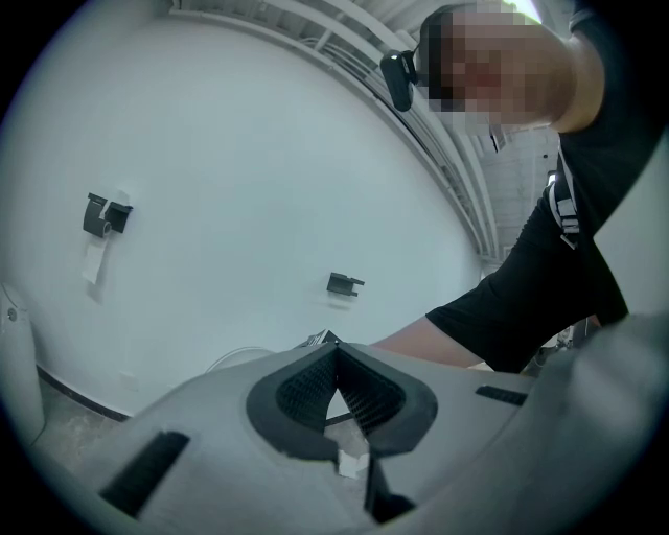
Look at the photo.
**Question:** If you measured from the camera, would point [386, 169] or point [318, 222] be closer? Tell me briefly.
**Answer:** Point [318, 222], it seems.

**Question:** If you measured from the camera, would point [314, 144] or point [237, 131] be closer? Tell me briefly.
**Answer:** Point [237, 131], it seems.

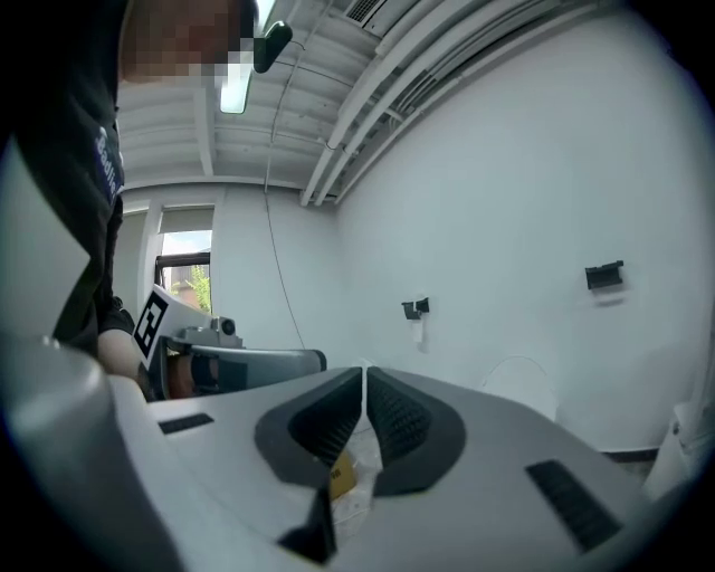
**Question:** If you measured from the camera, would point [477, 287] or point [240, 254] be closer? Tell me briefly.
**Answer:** Point [477, 287], it seems.

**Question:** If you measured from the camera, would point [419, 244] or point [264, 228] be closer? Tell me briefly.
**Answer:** Point [419, 244], it seems.

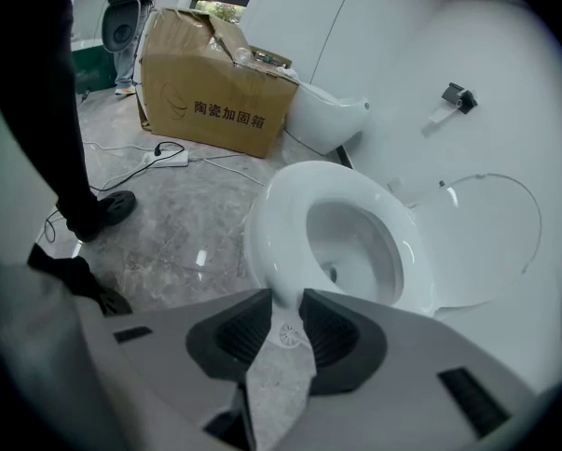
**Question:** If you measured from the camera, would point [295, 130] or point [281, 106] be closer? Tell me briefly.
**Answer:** Point [281, 106], it seems.

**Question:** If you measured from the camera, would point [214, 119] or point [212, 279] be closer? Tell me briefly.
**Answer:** Point [212, 279], it seems.

